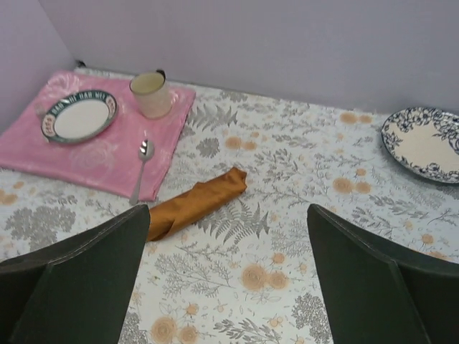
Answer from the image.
Prompt: Does reaching the napkin at (187, 208) mean moving the hand left or right?
Response: left

Prompt: Along the gripper's pointing direction, how far is the fingertip plane from the napkin at (187, 208)? Round it.
Response: 22 centimetres

